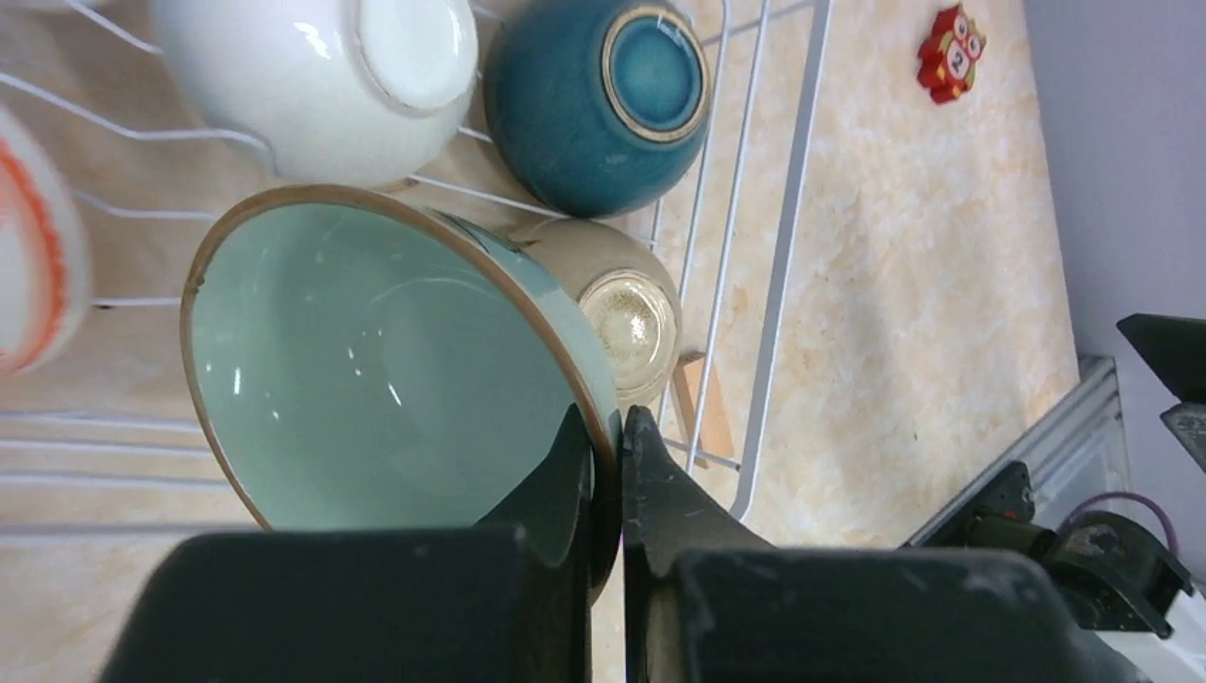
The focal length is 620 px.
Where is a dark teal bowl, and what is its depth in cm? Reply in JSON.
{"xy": [596, 78], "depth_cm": 27.0}
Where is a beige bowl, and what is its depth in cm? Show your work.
Pixel: (609, 271)
Edges: (563, 220), (670, 374)
Size in pixels = sqrt((670 - 563)**2 + (374 - 220)**2) = 188 px
True size ~ 9.3 cm
Depth = focal length * true size / size in pixels = 620 * 9.3 / 188 = 30.7 cm
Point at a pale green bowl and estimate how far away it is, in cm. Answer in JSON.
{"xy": [396, 356], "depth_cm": 17.9}
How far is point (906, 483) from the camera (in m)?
0.55
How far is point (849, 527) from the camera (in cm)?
51.3
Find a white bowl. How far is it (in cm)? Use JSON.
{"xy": [337, 77], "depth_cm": 20.3}
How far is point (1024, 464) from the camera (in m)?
0.63
